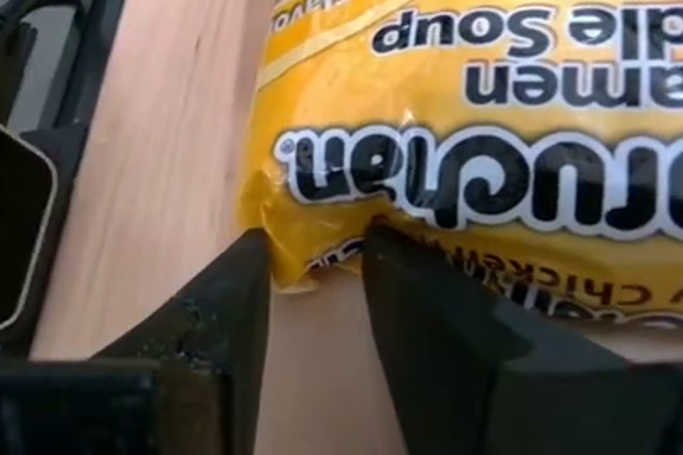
the packet at column 527, row 86 horizontal offset from tool tip (inches; use signs: + is right)	1.1
